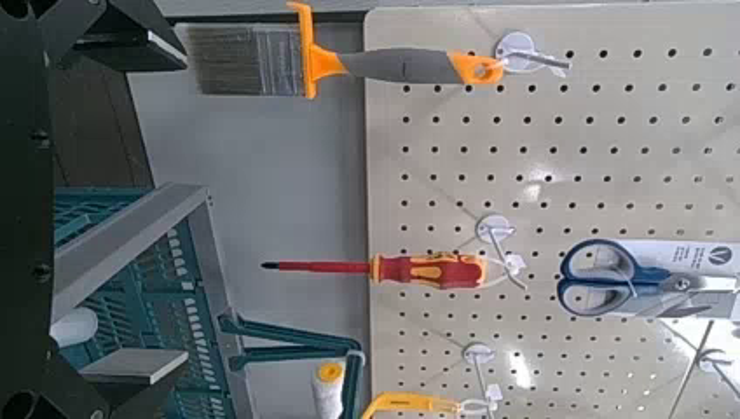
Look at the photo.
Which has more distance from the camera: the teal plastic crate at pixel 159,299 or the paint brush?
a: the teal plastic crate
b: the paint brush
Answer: a: the teal plastic crate
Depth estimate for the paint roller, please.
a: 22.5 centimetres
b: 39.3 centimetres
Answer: b: 39.3 centimetres
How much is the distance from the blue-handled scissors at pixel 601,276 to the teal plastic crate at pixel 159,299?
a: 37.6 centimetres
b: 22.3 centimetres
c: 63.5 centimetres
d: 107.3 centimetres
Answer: a: 37.6 centimetres
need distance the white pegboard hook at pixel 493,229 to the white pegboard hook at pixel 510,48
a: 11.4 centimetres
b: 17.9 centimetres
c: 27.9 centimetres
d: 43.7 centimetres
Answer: b: 17.9 centimetres
